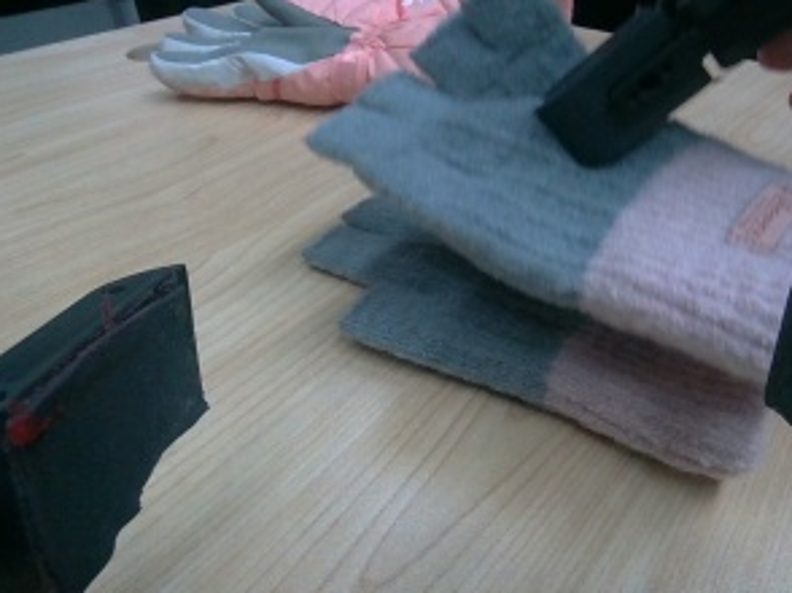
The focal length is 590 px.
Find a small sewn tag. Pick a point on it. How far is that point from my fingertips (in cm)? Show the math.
Where the fingertips would meet: at (478, 308), depth: about 11.4 cm
Small sewn tag: at (758, 230), depth: about 14.2 cm
Forward = object depth - fingertip depth = 14.2 - 11.4 = 2.8 cm
Right of the fingertips: about 7.1 cm
Down from the fingertips: about -1.7 cm
Distance = sqrt(forward^2 + right^2 + down^2) = sqrt(2.8^2 + 7.1^2 + (-1.7)^2) = 7.8 cm
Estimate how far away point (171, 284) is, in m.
0.086
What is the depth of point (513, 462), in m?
0.150
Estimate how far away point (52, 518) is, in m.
0.062
